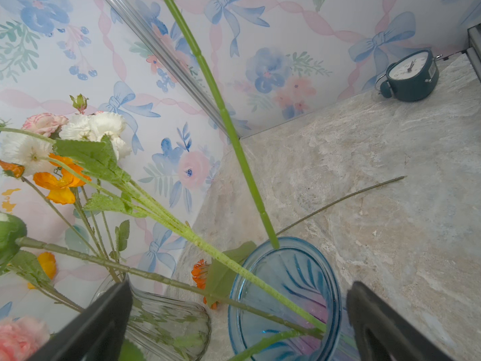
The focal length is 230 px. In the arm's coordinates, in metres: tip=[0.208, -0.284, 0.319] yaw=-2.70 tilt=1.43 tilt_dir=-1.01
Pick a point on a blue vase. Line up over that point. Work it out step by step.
Blue vase: pixel (287, 272)
Spot straight below the gripper: (336, 352)
Offset right in the picture ≈ -0.033 m
Offset up in the picture ≈ 0.068 m
Picture right, in the arm's axes = (cos(yaw), sin(yaw)) = (cos(-2.70), sin(-2.70)) = (-0.904, -0.427)
Picture up, in the arm's axes = (-sin(yaw), cos(yaw)) = (0.427, -0.904)
Move = offset right · picture right + offset up · picture up = -0.033 · (-0.904, -0.427) + 0.068 · (0.427, -0.904) = (0.059, -0.047) m
New position = tip + move = (0.208, -0.284) + (0.059, -0.047) = (0.267, -0.331) m
Length of the move = √(0.059² + (-0.047)²) = 0.075 m
Lined up before the move (within 0.02 m)? 0.075 ≥ 0.02, so no
